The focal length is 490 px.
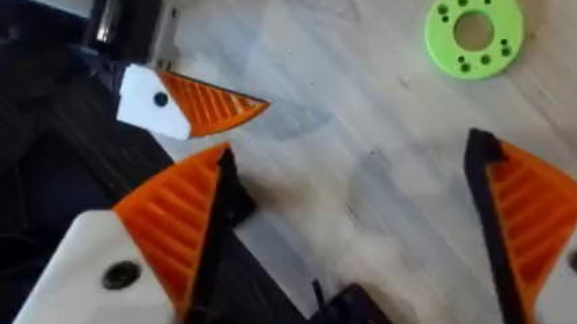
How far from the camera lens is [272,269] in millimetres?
533

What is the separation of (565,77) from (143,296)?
44.2cm

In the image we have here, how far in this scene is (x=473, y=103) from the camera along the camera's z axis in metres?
0.469

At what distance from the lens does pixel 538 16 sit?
449 mm

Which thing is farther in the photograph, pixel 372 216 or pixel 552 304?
pixel 372 216

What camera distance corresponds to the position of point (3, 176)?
1677 millimetres

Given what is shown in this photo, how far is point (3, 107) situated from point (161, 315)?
1.773 meters

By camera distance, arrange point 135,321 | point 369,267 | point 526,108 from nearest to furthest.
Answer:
1. point 135,321
2. point 526,108
3. point 369,267

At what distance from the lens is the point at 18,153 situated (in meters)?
1.662

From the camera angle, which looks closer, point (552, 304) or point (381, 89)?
point (552, 304)

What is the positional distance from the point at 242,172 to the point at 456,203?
0.224 meters

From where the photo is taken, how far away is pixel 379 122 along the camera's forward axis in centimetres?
49.5

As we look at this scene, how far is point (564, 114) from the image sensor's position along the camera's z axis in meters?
0.447

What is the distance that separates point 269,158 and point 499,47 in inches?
10.00

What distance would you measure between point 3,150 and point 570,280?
6.018ft

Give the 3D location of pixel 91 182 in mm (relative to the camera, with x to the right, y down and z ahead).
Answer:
(-600, 63, 1595)

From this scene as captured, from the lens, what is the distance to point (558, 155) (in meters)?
0.450

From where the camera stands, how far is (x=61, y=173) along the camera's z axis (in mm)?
1621

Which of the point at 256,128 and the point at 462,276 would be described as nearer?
the point at 462,276

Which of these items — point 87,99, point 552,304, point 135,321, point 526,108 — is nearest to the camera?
point 552,304

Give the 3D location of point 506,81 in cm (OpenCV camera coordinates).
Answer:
(21.1, -7.8, 46.0)

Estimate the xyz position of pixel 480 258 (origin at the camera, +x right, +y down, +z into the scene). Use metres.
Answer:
(0.189, 0.096, 0.474)

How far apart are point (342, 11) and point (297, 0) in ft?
0.160
